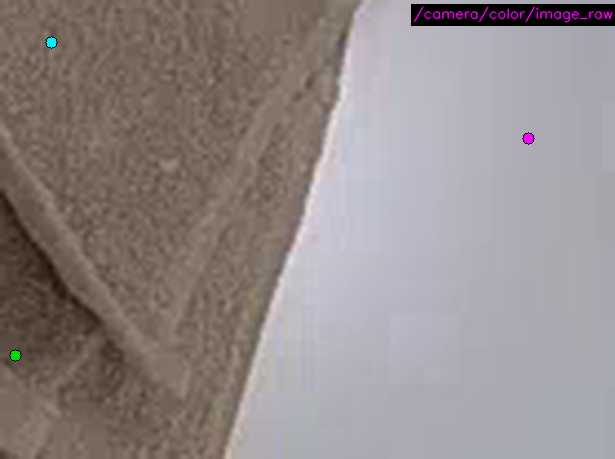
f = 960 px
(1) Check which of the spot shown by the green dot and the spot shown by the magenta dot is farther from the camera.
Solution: the spot shown by the magenta dot
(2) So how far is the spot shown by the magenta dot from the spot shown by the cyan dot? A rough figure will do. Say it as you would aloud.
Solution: twenty-five centimetres
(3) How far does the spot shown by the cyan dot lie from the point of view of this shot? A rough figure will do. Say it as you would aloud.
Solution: twenty-four centimetres
